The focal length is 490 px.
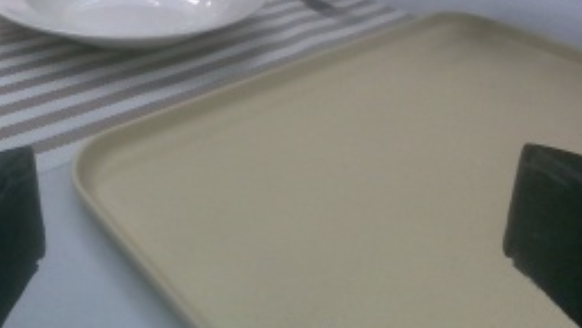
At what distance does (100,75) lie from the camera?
302mm

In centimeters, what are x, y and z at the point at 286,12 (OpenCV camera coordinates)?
(-0.5, -13.5, 43.2)

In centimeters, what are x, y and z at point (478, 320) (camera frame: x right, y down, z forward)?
(6.9, 5.8, 19.9)

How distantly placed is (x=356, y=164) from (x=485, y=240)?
69 mm

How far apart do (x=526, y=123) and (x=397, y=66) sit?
9.1cm

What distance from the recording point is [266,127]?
0.28 m

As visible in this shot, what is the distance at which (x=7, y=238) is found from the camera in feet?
0.25

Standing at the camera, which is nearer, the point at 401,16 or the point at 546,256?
the point at 546,256

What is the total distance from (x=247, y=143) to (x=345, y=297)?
10.2 centimetres

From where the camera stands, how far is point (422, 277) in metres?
0.21

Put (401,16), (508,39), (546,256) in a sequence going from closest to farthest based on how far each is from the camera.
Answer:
(546,256) < (508,39) < (401,16)

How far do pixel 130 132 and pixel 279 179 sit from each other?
0.264 feet

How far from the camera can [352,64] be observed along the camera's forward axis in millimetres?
358

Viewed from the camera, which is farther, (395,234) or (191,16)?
(191,16)

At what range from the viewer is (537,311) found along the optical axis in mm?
208

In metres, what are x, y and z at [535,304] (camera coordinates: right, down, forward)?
(0.094, 0.055, 0.210)

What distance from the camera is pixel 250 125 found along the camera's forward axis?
0.910ft

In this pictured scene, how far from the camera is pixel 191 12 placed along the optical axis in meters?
0.39

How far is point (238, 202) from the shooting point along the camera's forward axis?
0.23 metres

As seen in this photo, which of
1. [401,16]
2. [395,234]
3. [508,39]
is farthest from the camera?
[401,16]

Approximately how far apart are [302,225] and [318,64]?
15.1 cm

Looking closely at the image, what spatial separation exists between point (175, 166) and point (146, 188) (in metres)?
0.02

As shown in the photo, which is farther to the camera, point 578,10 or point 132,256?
point 578,10
